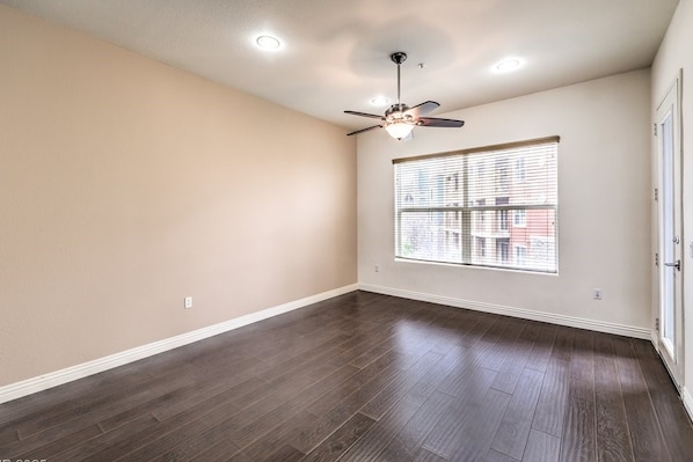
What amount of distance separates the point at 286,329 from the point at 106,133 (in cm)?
264

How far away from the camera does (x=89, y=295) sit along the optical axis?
8.98 feet

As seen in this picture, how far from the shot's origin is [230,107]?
12.3 ft

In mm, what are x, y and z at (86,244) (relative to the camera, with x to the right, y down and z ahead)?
(-2215, 119, 2718)

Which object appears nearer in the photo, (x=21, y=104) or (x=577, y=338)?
(x=21, y=104)

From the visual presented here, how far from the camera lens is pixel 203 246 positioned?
3.52 meters

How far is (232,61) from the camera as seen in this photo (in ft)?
10.3

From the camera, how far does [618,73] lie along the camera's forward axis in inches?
131

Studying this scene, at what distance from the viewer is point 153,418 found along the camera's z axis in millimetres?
2110

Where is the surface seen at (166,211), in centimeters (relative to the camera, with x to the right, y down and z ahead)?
(-183, -20, 323)

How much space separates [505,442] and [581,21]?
10.2 feet

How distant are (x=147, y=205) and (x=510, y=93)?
4298 mm

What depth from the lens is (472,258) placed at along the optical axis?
176 inches

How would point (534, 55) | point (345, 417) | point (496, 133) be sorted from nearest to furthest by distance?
point (345, 417) → point (534, 55) → point (496, 133)

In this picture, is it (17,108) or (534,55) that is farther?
(534,55)

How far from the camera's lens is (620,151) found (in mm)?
3340

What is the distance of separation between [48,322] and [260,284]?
6.60 feet

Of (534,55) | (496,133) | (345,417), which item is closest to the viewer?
(345,417)

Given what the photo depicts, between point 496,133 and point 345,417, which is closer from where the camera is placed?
point 345,417

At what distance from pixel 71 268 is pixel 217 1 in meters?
2.40

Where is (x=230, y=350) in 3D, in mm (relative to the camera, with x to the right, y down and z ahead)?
(-1179, 1211, 3202)

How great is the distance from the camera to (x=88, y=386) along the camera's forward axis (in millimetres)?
2551

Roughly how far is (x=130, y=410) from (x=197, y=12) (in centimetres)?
293
